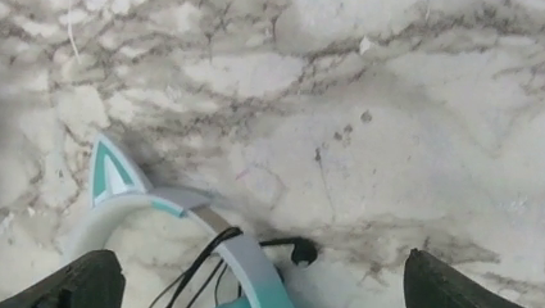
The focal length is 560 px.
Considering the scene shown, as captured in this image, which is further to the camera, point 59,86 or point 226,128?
point 59,86

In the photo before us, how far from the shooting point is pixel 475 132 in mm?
278

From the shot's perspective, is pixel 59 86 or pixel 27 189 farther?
pixel 27 189

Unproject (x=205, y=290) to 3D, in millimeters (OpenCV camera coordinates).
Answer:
(-44, 91, 365)

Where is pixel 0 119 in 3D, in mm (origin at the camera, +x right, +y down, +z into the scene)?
(-198, -24, 409)

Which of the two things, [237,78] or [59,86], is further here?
[59,86]

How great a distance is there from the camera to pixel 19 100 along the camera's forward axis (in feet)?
1.30

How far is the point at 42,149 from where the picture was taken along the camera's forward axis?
0.40m

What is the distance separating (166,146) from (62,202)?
104mm

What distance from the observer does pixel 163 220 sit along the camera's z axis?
0.37 metres

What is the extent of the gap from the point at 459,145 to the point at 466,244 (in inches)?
2.09

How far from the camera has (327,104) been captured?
1.007 feet

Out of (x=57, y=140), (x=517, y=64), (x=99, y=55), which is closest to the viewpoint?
(x=517, y=64)

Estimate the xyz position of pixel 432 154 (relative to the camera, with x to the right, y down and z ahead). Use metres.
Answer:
(0.083, 0.001, 0.289)

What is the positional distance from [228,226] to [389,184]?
9.4 cm

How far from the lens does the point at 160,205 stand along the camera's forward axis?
323mm

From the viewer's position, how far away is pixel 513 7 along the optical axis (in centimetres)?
26.1

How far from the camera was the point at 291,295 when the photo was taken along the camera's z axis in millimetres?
340

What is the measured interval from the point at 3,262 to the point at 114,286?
34.7cm

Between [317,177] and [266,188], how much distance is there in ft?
0.11

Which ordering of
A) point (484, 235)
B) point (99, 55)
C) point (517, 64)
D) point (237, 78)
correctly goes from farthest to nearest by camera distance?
point (99, 55)
point (237, 78)
point (484, 235)
point (517, 64)

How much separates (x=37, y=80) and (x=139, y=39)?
3.58 inches

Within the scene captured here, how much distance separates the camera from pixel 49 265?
0.42 m
